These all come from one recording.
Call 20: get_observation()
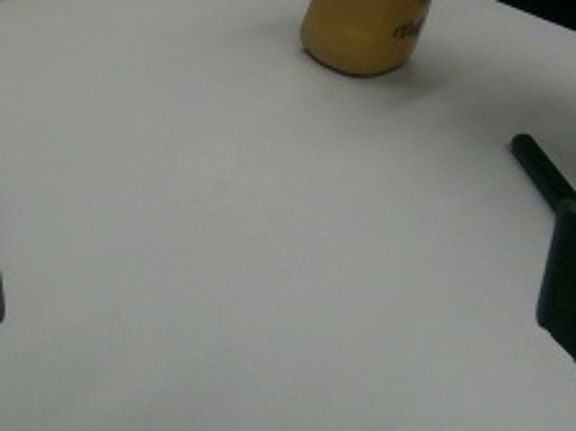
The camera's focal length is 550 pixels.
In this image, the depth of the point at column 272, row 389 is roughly 186mm.
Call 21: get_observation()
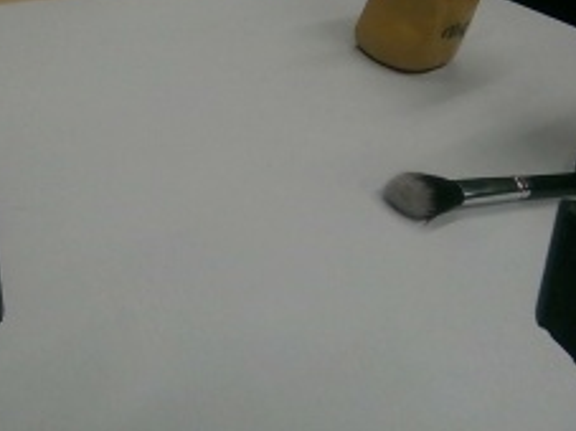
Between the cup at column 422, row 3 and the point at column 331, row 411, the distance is 289mm.
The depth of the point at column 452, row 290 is 250mm.
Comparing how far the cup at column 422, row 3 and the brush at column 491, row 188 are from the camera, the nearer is the brush.
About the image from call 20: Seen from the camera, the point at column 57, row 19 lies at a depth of 357mm.
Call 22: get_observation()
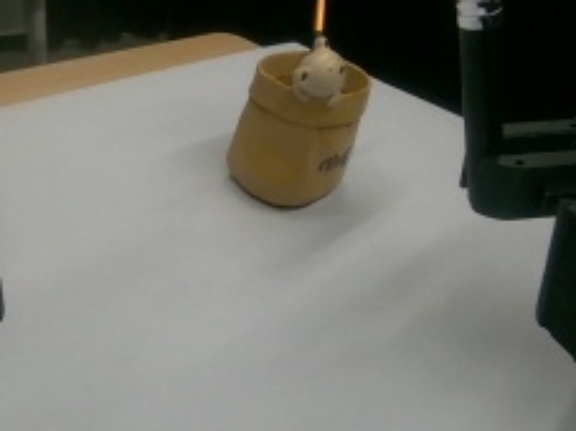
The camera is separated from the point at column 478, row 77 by 178mm.
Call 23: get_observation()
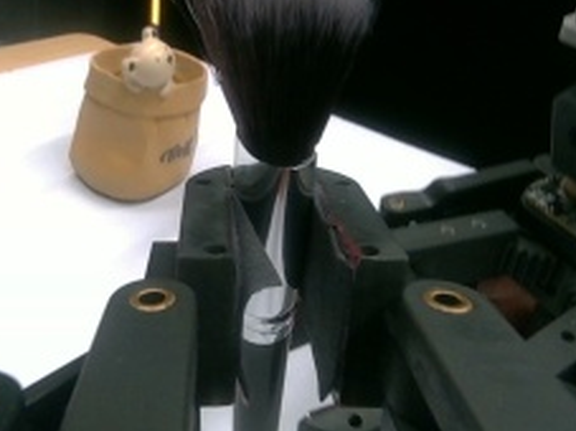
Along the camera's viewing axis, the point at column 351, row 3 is 77mm out.
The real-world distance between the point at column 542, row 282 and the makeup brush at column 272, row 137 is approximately 127mm.
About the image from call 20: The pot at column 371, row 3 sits 335mm from the camera.
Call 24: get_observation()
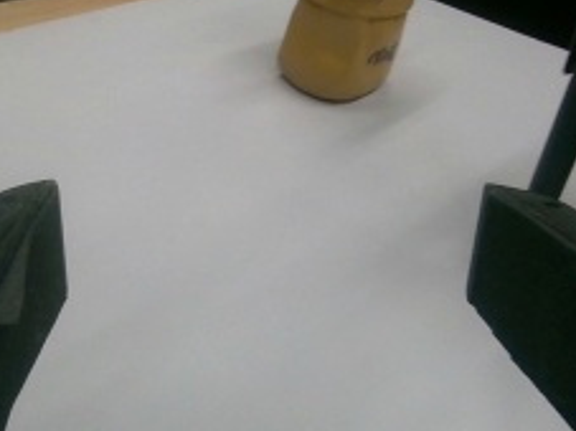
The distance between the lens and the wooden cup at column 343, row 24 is 339mm.
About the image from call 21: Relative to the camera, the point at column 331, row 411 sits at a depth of 191mm.
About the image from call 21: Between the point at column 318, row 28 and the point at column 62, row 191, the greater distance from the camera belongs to the point at column 318, row 28.
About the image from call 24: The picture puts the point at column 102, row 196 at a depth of 264mm.
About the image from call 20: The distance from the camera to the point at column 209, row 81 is 329mm.
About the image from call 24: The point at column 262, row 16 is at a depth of 473mm.
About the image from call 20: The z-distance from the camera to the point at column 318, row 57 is 366mm.
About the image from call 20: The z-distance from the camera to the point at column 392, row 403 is 193mm.
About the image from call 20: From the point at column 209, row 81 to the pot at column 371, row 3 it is 109mm.
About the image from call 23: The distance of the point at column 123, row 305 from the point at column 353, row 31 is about 50mm.
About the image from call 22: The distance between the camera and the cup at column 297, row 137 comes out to 324mm.
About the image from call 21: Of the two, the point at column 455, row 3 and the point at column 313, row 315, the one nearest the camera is the point at column 313, row 315.
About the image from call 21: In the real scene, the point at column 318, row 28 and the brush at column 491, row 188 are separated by 215mm, point to point.
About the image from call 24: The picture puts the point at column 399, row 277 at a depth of 264mm.
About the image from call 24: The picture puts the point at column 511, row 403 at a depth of 225mm.
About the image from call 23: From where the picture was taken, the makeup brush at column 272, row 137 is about 86mm away.
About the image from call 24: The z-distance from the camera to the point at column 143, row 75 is 362mm.
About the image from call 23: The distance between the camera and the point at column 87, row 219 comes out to 313mm.
